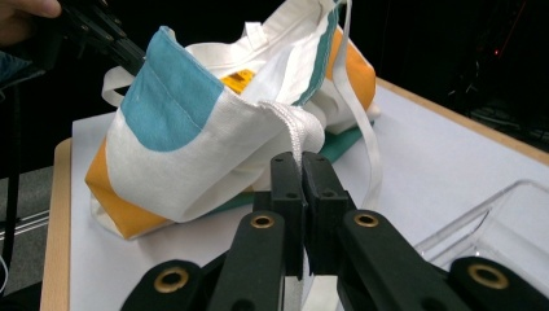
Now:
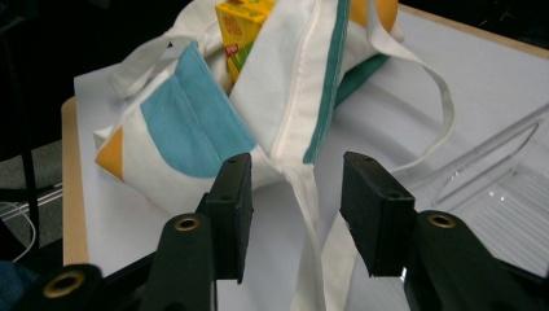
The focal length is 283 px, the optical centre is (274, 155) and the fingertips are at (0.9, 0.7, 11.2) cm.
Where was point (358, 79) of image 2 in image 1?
[337, 148]
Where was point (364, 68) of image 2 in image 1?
[345, 141]
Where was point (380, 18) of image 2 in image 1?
[356, 95]
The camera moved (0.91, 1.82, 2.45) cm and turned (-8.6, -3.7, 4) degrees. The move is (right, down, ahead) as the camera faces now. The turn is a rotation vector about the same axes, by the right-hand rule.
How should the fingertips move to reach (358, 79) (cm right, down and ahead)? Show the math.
In image 1: (337, 148)
Lens distortion: small
Without the rotation = (337, 148) rotated by (8.6, 3.7, -4) degrees = (356, 99)
Parallax in y = 99 - 79 = 20 px
Pixels from centre = 99 - 155 = -56 px
Depth = (focal length × move down - pixels from centre × move ahead) / parallax = (283 × 1.82 - (-56) × 2.45) / 20 = (515.06 - (-137.2)) / 20 = 652.26 / 20 = 32.6 cm
Right of the camera = (x - centre x) × depth / focal length = (358 - 274) × 32.6 / 283 = 9.7 cm
Down from the camera = (y - centre y) × depth / focal length = (79 - 155) × 32.6 / 283 = -8.8 cm
From the fingertips = (right, down, depth) - fingertips = (9.7, -8.8, 32.6) - (0.9, 0.7, 11.2) = (8.8, -9.5, 21.4) cm
Would closing now pinch that exact spot? no
